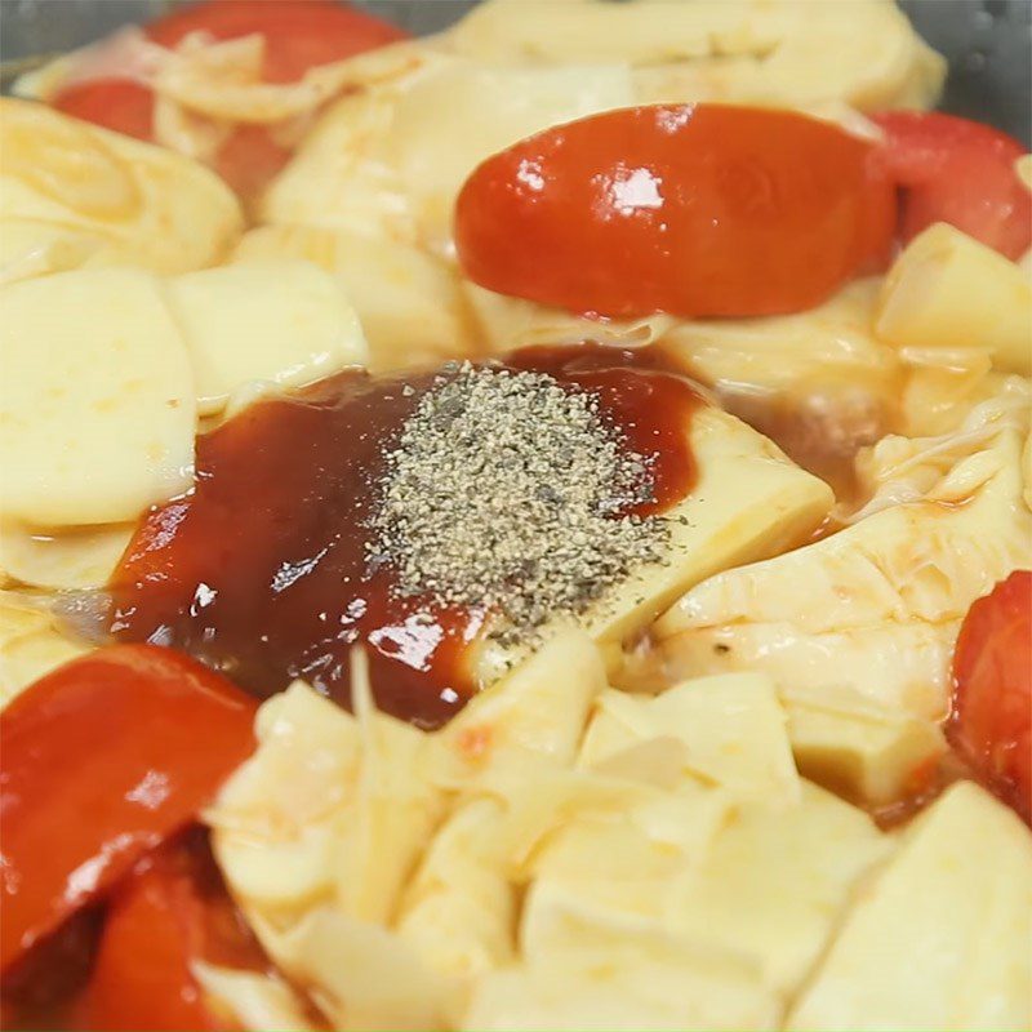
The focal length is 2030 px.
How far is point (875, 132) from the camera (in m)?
0.27
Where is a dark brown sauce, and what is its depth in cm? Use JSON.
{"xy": [312, 535], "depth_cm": 22.1}
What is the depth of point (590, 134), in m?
0.25
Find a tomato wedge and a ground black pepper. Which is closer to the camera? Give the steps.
Tomato wedge: at (676, 213), depth ~ 25.0 cm
Ground black pepper: at (511, 499), depth ~ 22.0 cm
Comparison: 22.0 < 25.0
Closer to the camera: ground black pepper
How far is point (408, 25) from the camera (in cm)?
31.6
